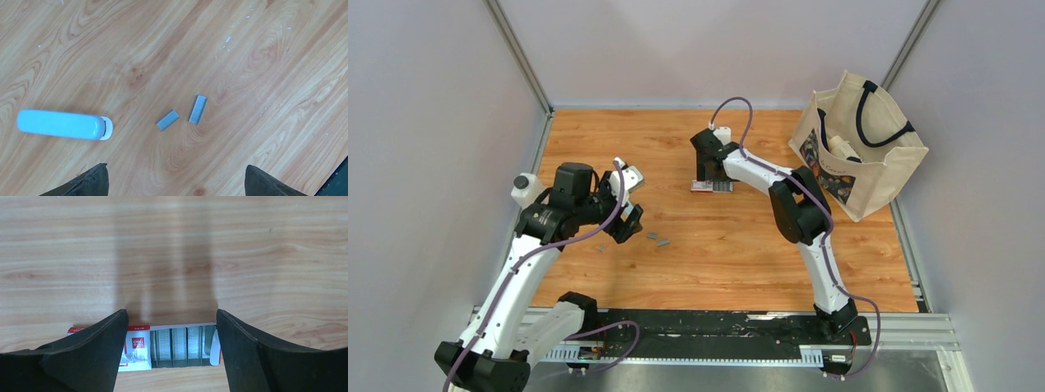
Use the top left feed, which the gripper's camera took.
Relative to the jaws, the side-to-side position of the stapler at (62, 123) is 5.1 inches left.
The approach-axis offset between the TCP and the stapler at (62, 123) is 4.8 inches.
